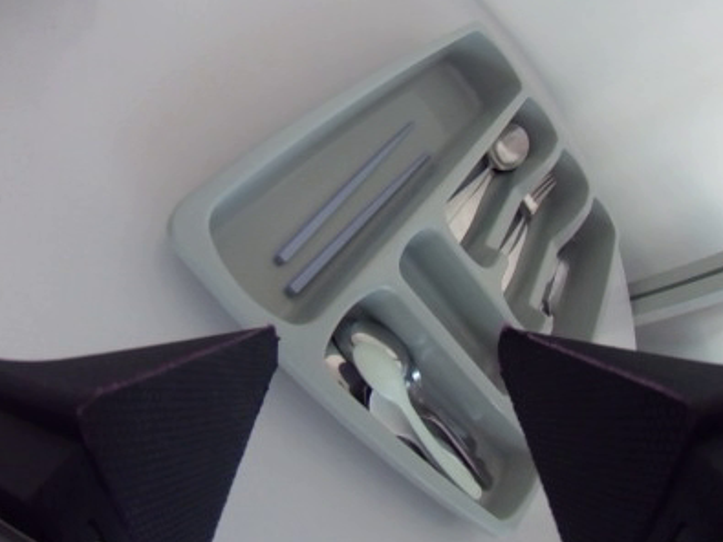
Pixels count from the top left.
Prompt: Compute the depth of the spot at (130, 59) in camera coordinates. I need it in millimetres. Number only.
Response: 202

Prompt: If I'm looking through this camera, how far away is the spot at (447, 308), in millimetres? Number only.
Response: 276

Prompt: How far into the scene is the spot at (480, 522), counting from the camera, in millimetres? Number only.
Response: 224

